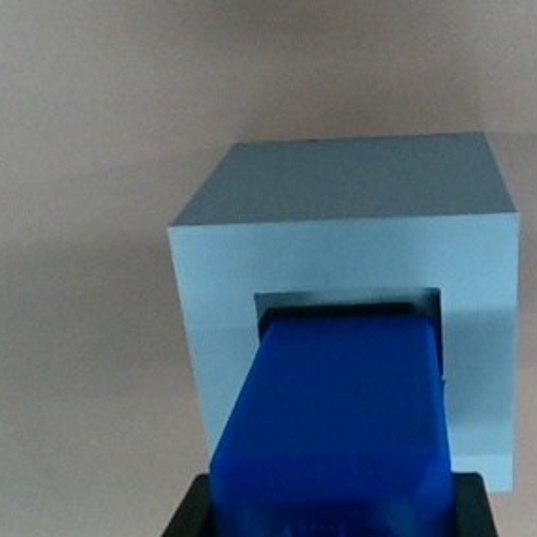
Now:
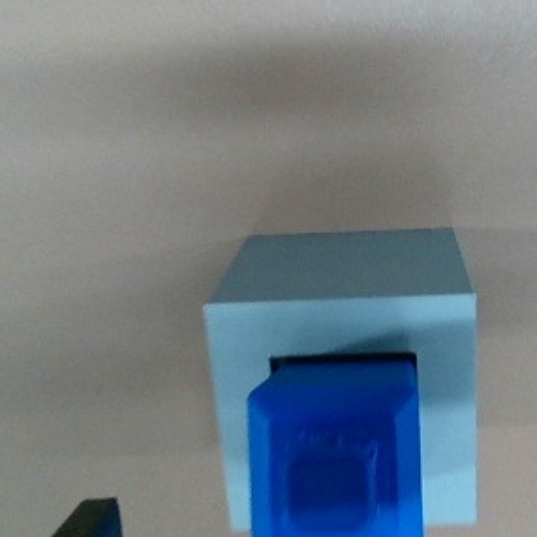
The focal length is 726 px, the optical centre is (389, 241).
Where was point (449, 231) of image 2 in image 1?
[481, 137]
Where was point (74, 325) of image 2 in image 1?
[35, 252]
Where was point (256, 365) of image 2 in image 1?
[238, 310]
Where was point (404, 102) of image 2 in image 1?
out of view
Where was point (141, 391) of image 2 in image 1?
[118, 327]
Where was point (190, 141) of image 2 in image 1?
[159, 26]
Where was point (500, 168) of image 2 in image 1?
out of view
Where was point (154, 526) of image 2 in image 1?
[143, 475]
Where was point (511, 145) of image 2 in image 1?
out of view
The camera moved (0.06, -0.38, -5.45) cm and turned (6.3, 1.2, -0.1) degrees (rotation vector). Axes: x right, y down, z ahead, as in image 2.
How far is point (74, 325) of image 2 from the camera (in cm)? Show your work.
In image 1: (35, 252)
Lens distortion: small
With the camera's turn undone = (35, 252) rotated by (-6.3, -1.2, 0.1) degrees = (13, 332)
Shift in x = 13 - 74 = -61 px
Pixels from centre = 13 - 389 = -376 px
Depth = (focal length * move right - pixels from centre * move ahead) / shift = (726 * 0.06 - (-376) * (-5.45)) / (-61) = (43.56 - 2049.2) / (-61) = -2005.64 / (-61) = 32.9 cm
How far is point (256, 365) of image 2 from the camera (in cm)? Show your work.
In image 1: (238, 310)
Lens distortion: small
With the camera's turn undone = (238, 310) rotated by (-6.3, -1.2, 0.1) degrees = (219, 392)
Shift in x = 219 - 256 = -37 px
Pixels from centre = 219 - 389 = -170 px
Depth = (focal length * move right - pixels from centre * move ahead) / shift = (726 * 0.06 - (-170) * (-5.45)) / (-37) = (43.56 - 926.5) / (-37) = -882.94 / (-37) = 23.9 cm
